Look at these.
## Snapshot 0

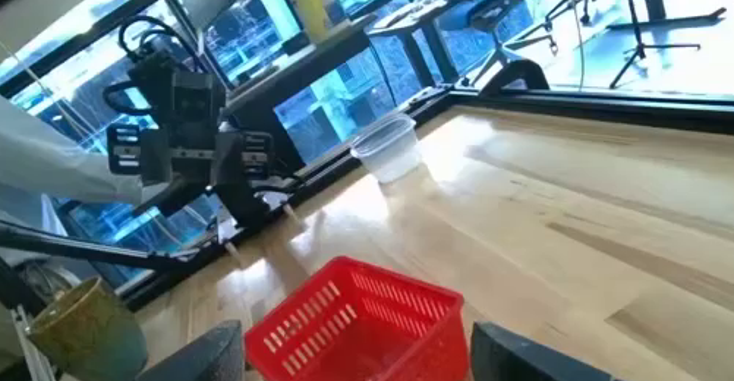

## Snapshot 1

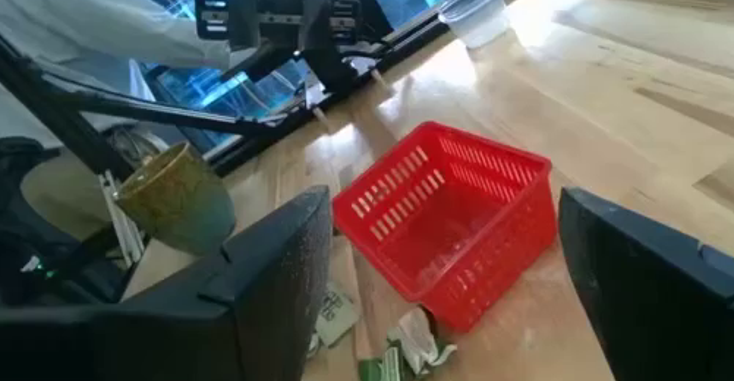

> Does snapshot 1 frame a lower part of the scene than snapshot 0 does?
Yes.
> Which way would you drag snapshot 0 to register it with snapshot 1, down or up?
Up.
